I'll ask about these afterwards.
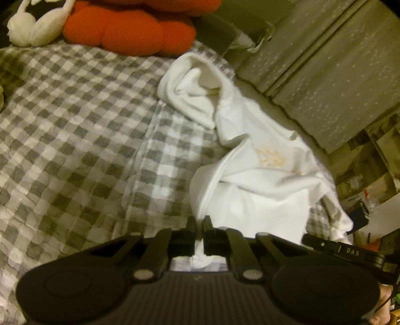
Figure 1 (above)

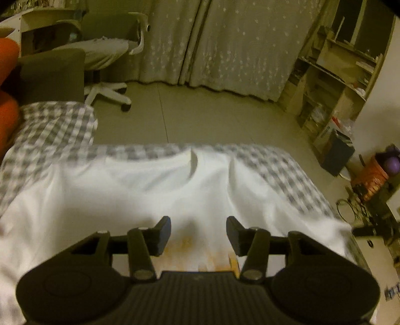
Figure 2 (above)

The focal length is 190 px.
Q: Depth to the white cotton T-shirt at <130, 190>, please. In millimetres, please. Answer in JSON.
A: {"estimate_mm": 227}
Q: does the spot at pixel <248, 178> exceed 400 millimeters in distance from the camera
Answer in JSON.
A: {"estimate": false}
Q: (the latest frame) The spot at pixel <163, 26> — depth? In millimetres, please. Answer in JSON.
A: {"estimate_mm": 1119}
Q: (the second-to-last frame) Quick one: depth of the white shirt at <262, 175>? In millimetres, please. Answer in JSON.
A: {"estimate_mm": 244}
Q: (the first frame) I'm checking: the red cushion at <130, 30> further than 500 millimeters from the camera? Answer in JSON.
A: {"estimate": false}
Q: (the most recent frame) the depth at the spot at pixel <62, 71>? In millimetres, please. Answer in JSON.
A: {"estimate_mm": 289}
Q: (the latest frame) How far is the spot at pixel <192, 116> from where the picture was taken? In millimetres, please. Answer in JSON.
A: {"estimate_mm": 1239}
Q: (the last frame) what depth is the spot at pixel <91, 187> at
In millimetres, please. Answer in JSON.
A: {"estimate_mm": 212}
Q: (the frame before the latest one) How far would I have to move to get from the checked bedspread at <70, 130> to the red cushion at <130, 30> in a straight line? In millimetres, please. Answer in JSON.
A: {"estimate_mm": 231}
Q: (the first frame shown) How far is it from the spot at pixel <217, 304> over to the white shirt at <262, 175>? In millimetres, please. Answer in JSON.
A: {"estimate_mm": 218}
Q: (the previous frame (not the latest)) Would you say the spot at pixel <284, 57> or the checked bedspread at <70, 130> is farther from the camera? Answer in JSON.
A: {"estimate": "spot at pixel <284, 57>"}
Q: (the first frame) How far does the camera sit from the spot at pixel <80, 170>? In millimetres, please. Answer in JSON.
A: {"estimate_mm": 174}
